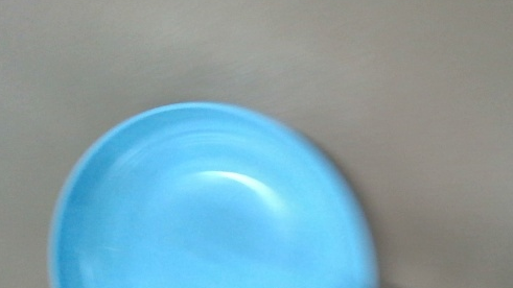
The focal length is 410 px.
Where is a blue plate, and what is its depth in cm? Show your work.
Pixel: (201, 208)
Edge pixels: (50, 256), (360, 210)
Size in pixels = √((360 − 50)² + (256 − 210)²) = 313 px
True size ≈ 19.6 cm
Depth = focal length × true size / size in pixels = 410 × 19.6 / 313 = 25.7 cm
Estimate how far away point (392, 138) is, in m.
0.23
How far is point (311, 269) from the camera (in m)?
0.24
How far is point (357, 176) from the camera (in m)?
0.24
